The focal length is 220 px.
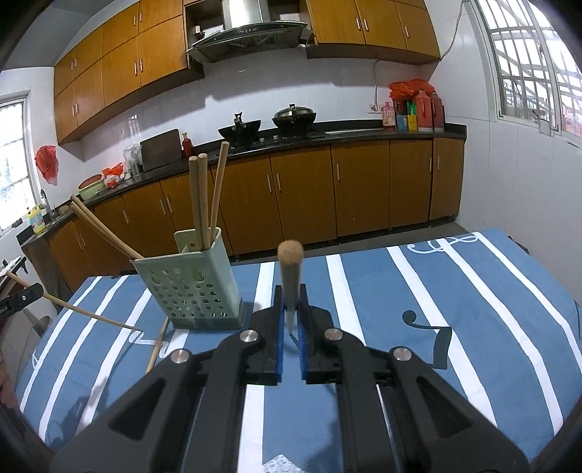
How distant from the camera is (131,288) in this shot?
418 millimetres

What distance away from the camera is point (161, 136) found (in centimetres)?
158.5

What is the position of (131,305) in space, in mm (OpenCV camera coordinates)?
(-333, 143, 366)

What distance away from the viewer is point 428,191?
4.730ft

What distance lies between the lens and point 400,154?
1.310 metres

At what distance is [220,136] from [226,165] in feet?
1.991

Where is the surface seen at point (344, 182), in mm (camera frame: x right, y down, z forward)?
(350, -355, 1394)

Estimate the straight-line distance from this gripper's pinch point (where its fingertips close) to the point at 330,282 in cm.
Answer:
25.8

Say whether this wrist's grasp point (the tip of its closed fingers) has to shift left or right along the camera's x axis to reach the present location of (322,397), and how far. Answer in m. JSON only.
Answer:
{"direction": "right", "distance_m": 0.035}

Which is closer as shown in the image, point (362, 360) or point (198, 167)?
point (362, 360)

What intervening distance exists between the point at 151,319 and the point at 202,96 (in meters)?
1.845

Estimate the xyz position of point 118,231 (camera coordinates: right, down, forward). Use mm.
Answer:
(-1376, -48, 1401)

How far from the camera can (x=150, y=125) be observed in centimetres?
155.7

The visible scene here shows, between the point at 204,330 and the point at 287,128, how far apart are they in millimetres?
1451

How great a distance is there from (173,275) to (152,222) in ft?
4.704

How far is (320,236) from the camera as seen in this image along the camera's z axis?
62.30 inches

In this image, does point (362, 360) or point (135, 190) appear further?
point (135, 190)

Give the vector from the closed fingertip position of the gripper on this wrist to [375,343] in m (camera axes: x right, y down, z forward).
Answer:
(0.111, 0.102, 0.124)

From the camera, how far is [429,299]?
11.69 inches

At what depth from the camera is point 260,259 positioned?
5.278 ft

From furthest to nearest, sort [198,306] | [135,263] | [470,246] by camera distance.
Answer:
[470,246] > [198,306] > [135,263]

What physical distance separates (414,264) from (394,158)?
1.203 metres

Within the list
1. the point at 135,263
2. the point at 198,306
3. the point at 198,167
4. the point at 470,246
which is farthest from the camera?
the point at 470,246

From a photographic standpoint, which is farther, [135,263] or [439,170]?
[439,170]

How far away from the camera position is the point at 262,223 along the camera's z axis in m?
1.497

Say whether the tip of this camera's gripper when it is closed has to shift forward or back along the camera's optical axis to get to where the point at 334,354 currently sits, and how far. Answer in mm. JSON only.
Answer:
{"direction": "back", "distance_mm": 60}

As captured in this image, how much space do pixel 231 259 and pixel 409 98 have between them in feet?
6.489
